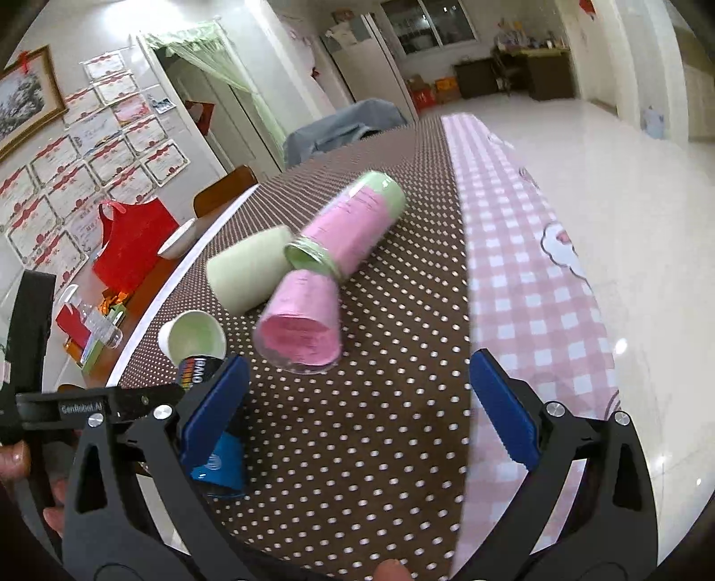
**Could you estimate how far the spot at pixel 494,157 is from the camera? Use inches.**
13.6 inches

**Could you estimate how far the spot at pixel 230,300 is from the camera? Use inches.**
11.1 inches

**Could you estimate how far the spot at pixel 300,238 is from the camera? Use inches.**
9.8 inches

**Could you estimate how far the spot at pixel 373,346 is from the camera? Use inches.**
8.3 inches

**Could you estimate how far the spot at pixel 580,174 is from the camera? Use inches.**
49.9 inches

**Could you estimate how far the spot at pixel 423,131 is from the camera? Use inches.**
22.1 inches

